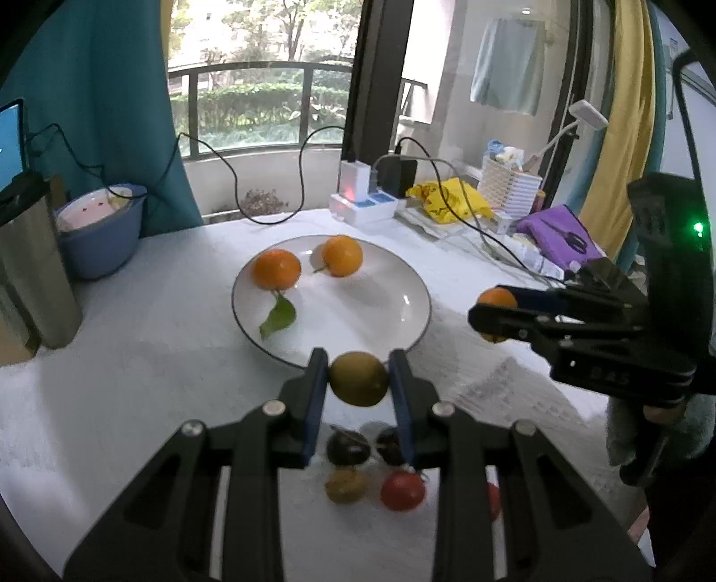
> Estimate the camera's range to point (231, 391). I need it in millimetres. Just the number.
179
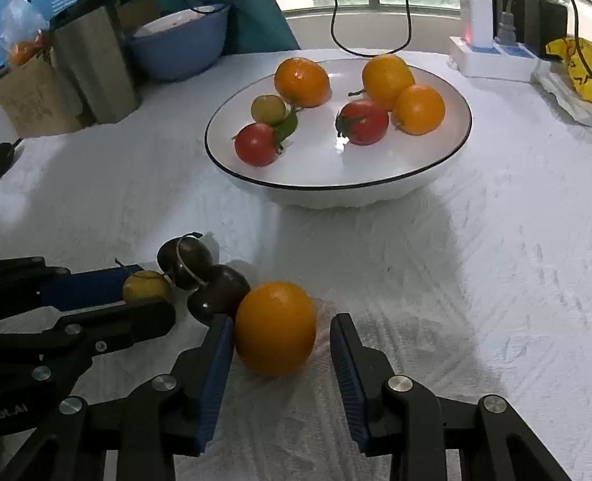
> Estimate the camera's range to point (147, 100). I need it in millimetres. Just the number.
363
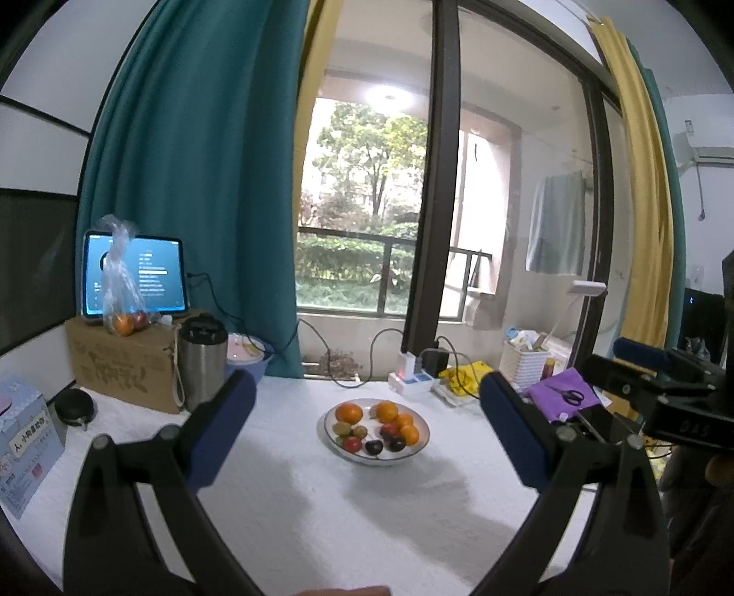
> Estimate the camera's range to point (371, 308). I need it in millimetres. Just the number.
788
